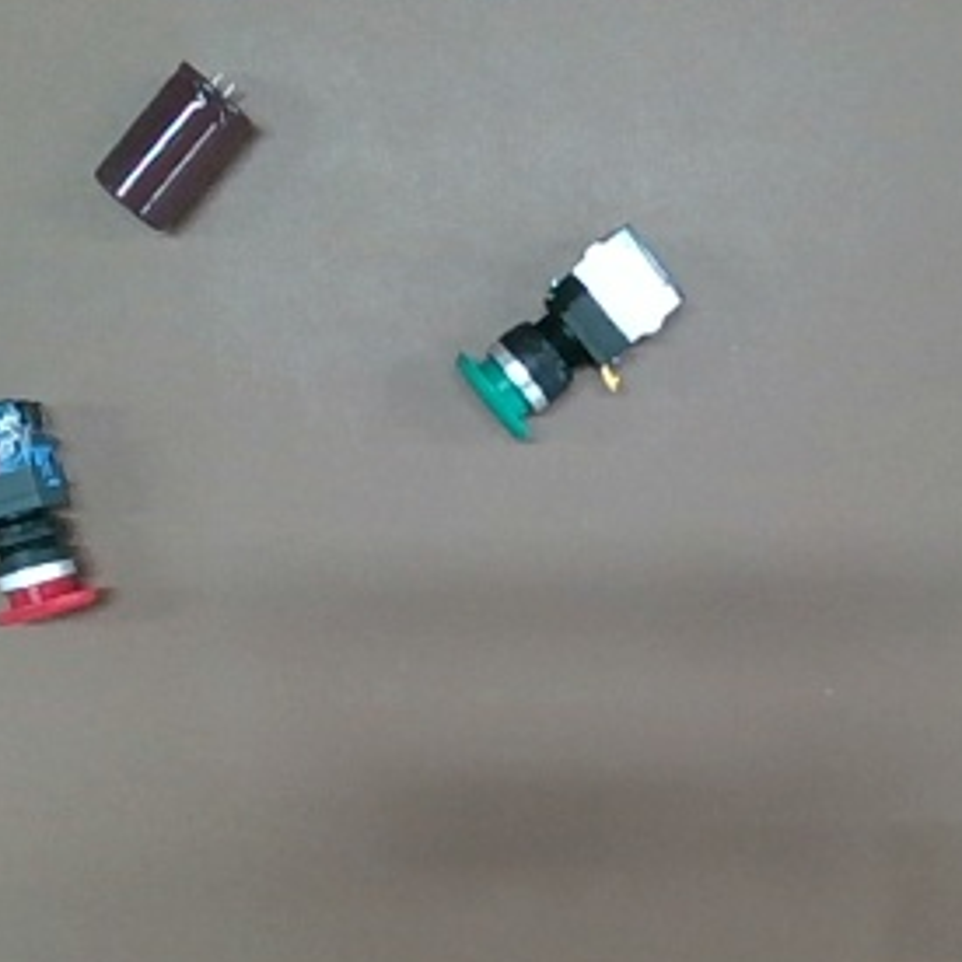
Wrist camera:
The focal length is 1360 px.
**For someone facing the camera, would it be right to tell them the dark cylinder at pixel (x=176, y=148) is on their right compared to the green-capped switch?**
yes

**If the robot clears objects from left to right in the image, which does it pick first, the green-capped switch or the dark cylinder at pixel (x=176, y=148)?**
the dark cylinder

